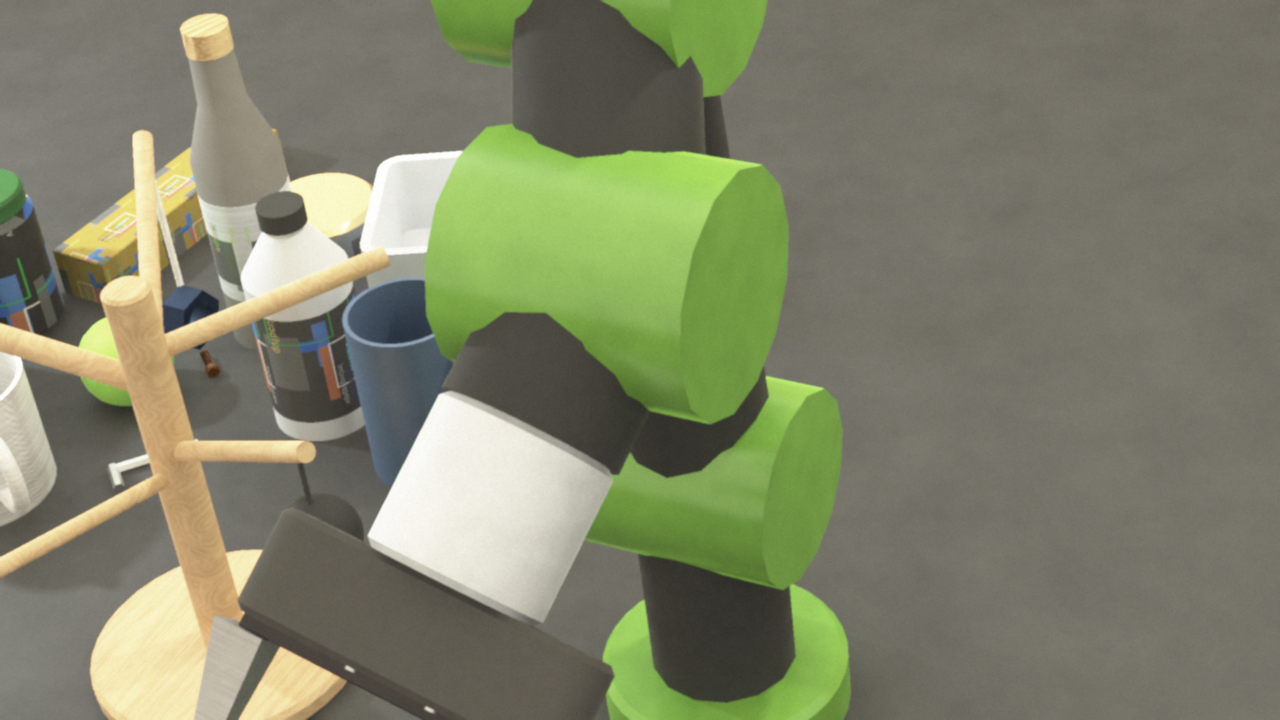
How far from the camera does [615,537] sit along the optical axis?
111.3 centimetres

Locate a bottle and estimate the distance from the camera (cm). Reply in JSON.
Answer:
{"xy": [304, 329], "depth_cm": 138.9}

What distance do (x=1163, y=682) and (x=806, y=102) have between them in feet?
2.148

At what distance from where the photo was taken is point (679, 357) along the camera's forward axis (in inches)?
32.29

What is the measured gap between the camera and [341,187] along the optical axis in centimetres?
162.0

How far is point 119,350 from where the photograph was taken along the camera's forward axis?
3.767ft

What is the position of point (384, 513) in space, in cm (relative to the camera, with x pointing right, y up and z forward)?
(-9.6, -5.8, 85.2)

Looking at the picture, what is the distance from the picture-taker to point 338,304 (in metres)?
1.394

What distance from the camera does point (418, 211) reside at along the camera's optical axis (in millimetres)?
1616

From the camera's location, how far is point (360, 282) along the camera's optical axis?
158.2cm

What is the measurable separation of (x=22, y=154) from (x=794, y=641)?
2.878 feet

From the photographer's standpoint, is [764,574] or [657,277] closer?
[657,277]

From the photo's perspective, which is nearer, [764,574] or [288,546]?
[288,546]

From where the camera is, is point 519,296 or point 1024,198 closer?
point 519,296

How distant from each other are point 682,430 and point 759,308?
0.183 metres

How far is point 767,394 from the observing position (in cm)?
108.1

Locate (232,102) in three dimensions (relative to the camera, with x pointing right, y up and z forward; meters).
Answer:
(-0.258, 0.163, 1.433)

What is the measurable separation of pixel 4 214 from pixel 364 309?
11.73 inches
